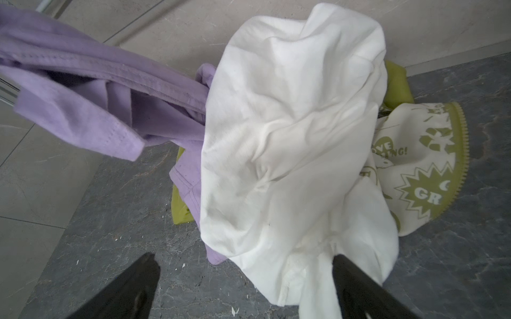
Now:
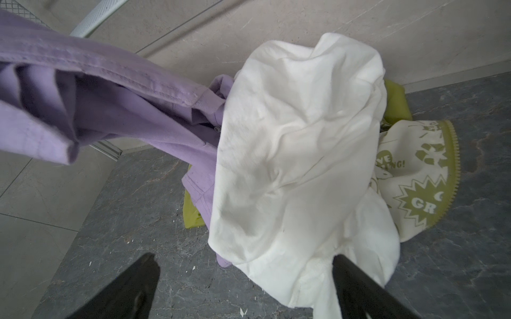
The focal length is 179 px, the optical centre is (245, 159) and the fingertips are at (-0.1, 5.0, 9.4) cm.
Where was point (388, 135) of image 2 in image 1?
[389, 120]
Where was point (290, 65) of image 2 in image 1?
[278, 46]
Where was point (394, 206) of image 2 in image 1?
[395, 197]
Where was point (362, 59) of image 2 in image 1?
[360, 34]
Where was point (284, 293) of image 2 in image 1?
[270, 288]
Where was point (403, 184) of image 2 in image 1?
[405, 172]
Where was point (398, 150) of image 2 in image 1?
[400, 136]
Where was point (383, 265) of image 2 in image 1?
[381, 261]
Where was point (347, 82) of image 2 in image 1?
[343, 63]
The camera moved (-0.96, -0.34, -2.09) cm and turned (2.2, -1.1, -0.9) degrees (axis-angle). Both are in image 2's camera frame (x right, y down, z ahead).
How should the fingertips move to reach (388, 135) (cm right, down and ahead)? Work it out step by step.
In image 1: (389, 120)
Lens distortion: small
Without the rotation = (389, 120) rotated by (-2.2, 1.1, 0.9) degrees = (394, 129)
Shift in x = 394 - 388 = 6 px, too small to triangulate
Estimated depth ≈ 22.5 cm
Right of the camera ≈ 18.1 cm
Down from the camera ≈ -2.9 cm
From the fingertips = (right, down, depth) - fingertips = (18.1, -2.9, 22.5) - (-0.1, 5.0, 9.4) = (18.2, -7.9, 13.1) cm
Between the fingers? no
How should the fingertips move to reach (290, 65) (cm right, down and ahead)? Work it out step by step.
In image 1: (278, 46)
Lens distortion: small
Without the rotation = (278, 46) rotated by (-2.2, 1.1, 0.9) degrees = (282, 56)
Shift in y = 56 - 65 = -9 px, too small to triangulate
Estimated depth ≈ 19.8 cm
Right of the camera ≈ 5.0 cm
Down from the camera ≈ -9.8 cm
From the fingertips = (right, down, depth) - fingertips = (5.0, -9.8, 19.8) - (-0.1, 5.0, 9.4) = (5.1, -14.8, 10.4) cm
Between the fingers? no
